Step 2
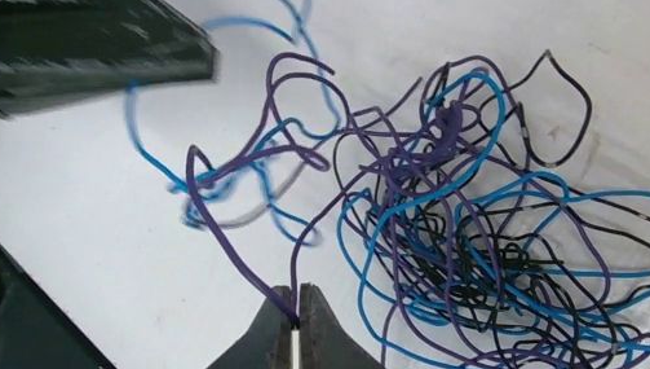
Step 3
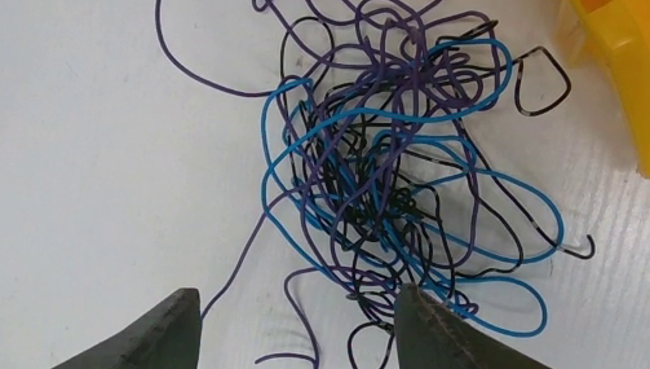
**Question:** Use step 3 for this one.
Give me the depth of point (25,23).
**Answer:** 0.320 metres

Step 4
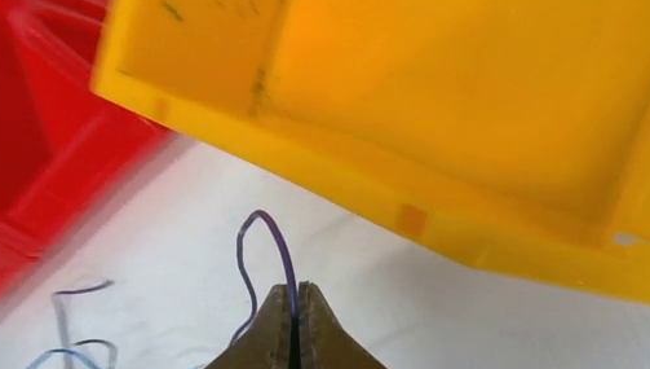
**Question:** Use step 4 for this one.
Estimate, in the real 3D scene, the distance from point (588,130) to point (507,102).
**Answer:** 0.028 metres

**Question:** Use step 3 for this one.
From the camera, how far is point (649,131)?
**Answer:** 0.177 metres

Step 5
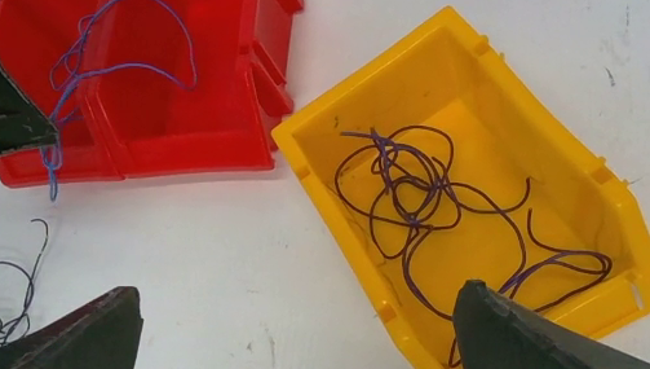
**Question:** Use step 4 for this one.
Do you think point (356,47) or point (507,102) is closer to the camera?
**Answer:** point (507,102)

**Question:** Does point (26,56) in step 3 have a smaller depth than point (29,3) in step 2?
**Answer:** no

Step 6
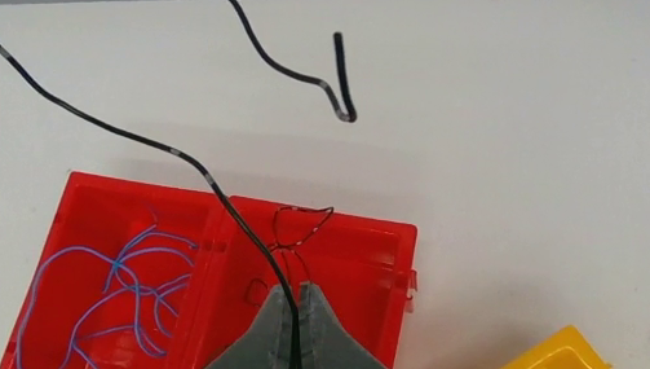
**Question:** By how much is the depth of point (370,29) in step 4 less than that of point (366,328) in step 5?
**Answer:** 0.115 metres

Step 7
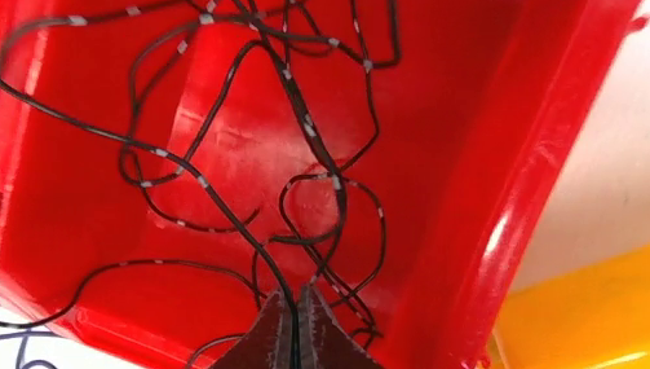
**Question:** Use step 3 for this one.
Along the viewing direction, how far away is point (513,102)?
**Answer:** 0.238 metres

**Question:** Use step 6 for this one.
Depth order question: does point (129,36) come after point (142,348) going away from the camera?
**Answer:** yes

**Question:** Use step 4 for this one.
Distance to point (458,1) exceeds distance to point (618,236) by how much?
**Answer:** 0.069 metres

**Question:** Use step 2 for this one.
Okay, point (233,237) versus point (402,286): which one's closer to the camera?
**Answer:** point (402,286)

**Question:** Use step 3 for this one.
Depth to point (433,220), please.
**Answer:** 0.245 metres

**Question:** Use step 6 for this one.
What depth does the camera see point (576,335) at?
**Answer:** 0.290 metres

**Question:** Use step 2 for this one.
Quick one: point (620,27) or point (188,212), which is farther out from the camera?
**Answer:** point (188,212)

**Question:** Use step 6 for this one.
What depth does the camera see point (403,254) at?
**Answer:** 0.322 metres

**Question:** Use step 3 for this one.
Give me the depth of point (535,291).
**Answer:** 0.235 metres

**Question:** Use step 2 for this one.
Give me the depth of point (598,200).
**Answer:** 0.226 metres

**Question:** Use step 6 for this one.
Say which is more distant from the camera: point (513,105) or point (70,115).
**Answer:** point (70,115)

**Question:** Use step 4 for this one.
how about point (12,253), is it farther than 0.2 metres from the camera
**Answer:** yes

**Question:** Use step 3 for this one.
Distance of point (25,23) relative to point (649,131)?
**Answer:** 0.317 metres

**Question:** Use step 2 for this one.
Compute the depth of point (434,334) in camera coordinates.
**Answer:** 0.247 metres

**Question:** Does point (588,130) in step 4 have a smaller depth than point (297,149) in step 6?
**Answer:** yes

